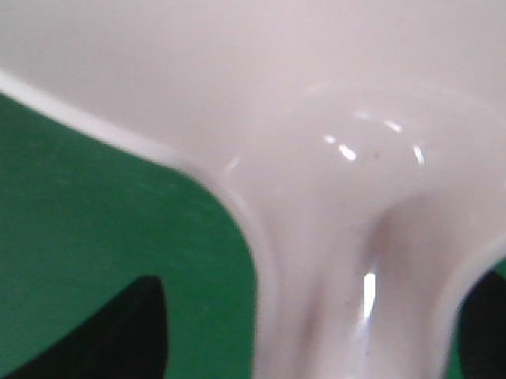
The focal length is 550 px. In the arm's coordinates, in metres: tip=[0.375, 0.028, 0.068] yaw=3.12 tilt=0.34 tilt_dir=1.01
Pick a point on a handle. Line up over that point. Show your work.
Handle: at (349, 353)
Spot straight below the gripper: (315, 309)
Error right in the image: about 0.008 m
Error up in the image: about 0.001 m
Image right, in the arm's axes = (cos(yaw), sin(yaw)) = (cos(3.12), sin(3.12)) = (-1.000, 0.022)
Image up, in the arm's axes = (-sin(yaw), cos(yaw)) = (-0.022, -1.000)
Move = error right * image right + error up * image up = 0.008 * (-1.000, 0.022) + 0.001 * (-0.022, -1.000) = (-0.008, -0.001) m
Target = tip + move = (0.375, 0.028) + (-0.008, -0.001) = (0.367, 0.027) m
Length of the move = sqrt((-0.008)^2 + (-0.001)^2) = 0.008 m
Already lined up (within 0.02 m)? 0.008 < 0.02, so yes
